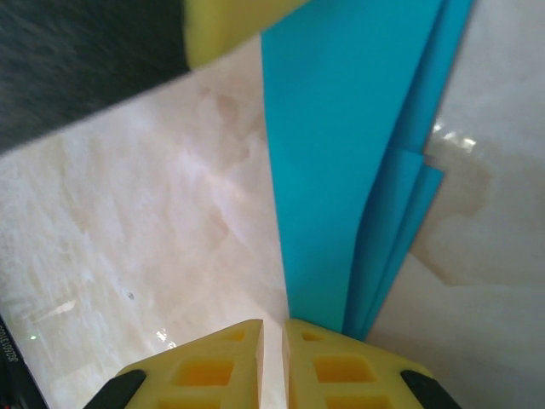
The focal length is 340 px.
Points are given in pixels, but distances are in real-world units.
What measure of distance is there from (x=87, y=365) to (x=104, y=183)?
11.9 cm

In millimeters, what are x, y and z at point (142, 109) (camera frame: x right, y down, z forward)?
(-50, -38, 127)

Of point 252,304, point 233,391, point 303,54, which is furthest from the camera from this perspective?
point 252,304

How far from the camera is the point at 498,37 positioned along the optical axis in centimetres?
5.9

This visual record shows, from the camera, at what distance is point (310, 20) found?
0.077 m

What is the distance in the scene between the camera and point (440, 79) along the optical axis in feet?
0.211

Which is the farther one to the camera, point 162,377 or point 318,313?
point 318,313

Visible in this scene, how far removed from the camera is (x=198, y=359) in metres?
0.070

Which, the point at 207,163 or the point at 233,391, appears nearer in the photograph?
the point at 233,391

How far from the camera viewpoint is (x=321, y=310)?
0.087 meters

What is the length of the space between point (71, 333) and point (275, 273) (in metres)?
0.175

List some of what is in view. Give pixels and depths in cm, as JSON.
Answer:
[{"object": "paper", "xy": [341, 153], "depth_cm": 7.8}]

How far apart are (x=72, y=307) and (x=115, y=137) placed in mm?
117

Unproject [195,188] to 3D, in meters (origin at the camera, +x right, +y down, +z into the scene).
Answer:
(-0.026, -0.007, 0.115)

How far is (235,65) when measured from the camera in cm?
9.6

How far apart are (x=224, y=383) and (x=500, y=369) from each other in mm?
56

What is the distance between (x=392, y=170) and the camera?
7.1cm

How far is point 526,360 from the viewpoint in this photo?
6.4cm
